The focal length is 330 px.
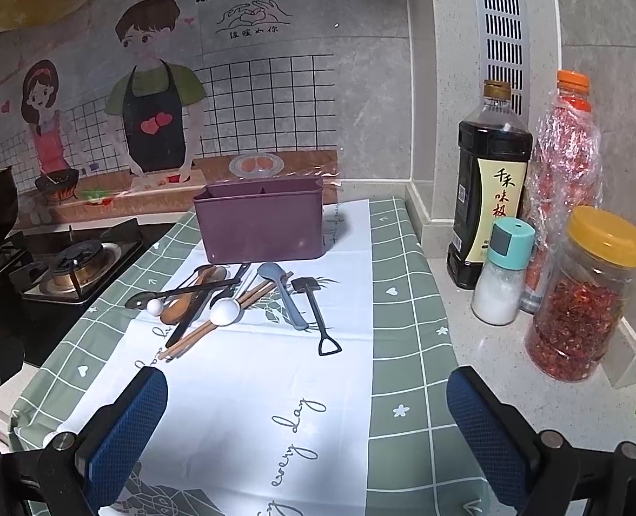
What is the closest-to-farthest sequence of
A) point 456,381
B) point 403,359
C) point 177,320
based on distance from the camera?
point 456,381 → point 403,359 → point 177,320

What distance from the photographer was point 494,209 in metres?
0.354

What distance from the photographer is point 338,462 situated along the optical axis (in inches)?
8.49

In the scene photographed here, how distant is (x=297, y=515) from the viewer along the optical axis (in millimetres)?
174

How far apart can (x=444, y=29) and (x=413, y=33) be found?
17.6cm

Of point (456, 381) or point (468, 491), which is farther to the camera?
point (468, 491)

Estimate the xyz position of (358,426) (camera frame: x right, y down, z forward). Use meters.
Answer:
(0.034, 0.137, 0.245)

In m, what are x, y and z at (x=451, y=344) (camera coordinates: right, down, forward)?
(0.131, 0.083, 0.300)

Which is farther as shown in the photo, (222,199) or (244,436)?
(222,199)

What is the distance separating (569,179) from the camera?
26.1 centimetres

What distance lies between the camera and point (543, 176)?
0.287m

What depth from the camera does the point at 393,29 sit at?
497 mm

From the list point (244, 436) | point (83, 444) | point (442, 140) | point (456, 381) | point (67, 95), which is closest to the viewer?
point (83, 444)

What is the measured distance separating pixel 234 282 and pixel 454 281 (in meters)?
0.300

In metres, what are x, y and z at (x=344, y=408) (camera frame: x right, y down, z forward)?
(0.024, 0.130, 0.266)

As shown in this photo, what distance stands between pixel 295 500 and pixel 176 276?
0.380 m

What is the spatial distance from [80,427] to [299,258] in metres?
0.371

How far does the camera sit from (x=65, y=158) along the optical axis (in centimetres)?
68.0

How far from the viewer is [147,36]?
523mm

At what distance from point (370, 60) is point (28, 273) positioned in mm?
736

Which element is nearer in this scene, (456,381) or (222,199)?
(456,381)

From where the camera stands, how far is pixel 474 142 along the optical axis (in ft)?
1.075

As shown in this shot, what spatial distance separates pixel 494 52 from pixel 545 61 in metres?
0.085
